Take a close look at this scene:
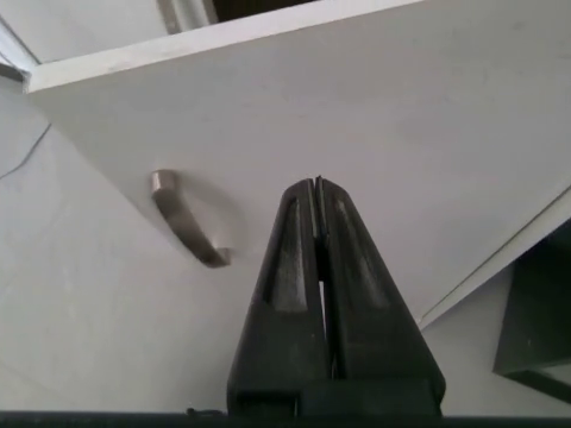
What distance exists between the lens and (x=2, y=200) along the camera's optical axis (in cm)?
110.3

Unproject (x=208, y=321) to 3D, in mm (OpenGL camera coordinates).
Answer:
(-171, -240, -880)

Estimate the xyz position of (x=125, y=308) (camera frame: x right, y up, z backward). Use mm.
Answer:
(-374, -222, -924)

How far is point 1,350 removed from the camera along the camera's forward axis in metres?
0.940

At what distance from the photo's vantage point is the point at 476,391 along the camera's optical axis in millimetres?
748

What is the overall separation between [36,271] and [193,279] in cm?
42.4

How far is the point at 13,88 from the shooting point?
4.222 ft

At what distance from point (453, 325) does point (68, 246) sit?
93.4cm

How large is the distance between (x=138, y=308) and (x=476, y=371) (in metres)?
0.736

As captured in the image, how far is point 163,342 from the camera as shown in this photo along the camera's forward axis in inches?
34.71

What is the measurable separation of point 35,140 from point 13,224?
0.888 ft

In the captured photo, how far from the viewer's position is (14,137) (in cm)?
119.3

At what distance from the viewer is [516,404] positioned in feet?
2.393

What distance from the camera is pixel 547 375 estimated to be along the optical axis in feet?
2.270

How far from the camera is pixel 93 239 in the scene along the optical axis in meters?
1.005

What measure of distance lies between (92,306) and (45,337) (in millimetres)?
129

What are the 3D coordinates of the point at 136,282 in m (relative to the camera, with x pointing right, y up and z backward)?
(-0.356, -0.163, -0.942)

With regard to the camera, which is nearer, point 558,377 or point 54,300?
point 558,377

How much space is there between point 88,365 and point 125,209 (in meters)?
0.382
